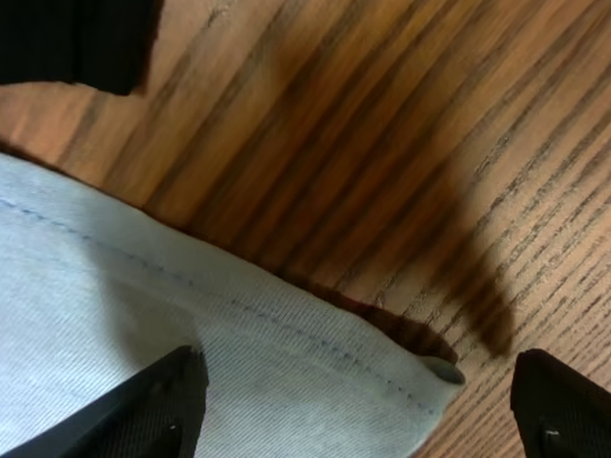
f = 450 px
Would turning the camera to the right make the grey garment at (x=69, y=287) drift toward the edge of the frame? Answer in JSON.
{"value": "yes"}
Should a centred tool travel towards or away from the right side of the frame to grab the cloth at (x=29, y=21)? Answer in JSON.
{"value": "away from"}
